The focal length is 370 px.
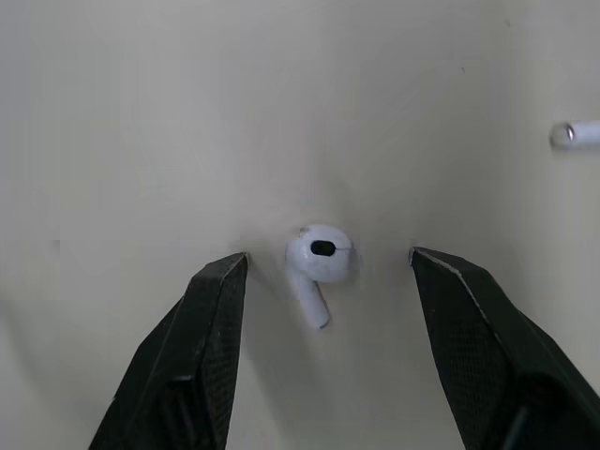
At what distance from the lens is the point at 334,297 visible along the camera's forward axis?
0.340 ft

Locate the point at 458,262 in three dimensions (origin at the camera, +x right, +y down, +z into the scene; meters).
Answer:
(0.037, 0.009, 0.085)

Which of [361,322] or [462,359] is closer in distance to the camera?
[462,359]

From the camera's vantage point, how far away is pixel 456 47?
8.9cm

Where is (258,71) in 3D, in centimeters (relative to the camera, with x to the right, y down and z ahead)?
(-1.1, -3.9, 9.1)

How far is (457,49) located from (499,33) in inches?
0.42

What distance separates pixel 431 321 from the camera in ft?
0.29

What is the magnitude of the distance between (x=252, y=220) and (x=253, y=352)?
4.1 centimetres

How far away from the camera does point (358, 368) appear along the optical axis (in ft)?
0.35

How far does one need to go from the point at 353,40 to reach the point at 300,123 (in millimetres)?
24

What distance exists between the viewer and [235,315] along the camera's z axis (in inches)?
3.50

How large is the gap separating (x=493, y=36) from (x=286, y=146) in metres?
0.06

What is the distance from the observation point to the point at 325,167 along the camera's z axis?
96mm

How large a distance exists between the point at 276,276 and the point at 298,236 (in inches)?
0.52

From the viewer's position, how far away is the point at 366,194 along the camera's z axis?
97 mm

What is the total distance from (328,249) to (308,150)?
0.088ft

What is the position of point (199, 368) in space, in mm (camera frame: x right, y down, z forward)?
(-17, 24, 61)

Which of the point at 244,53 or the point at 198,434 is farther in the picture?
the point at 244,53

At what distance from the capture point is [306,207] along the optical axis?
98mm

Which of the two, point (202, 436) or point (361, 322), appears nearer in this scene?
point (202, 436)

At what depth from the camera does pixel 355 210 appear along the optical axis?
98mm
